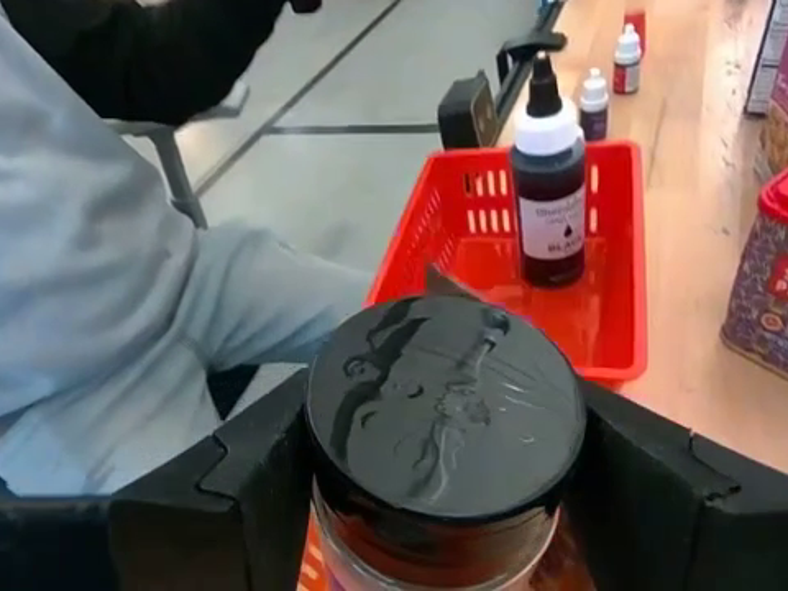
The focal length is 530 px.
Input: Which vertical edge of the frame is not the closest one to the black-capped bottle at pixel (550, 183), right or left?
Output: left
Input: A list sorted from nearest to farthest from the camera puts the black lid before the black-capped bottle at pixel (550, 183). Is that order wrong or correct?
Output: correct
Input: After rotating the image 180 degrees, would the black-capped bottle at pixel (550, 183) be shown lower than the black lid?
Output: yes
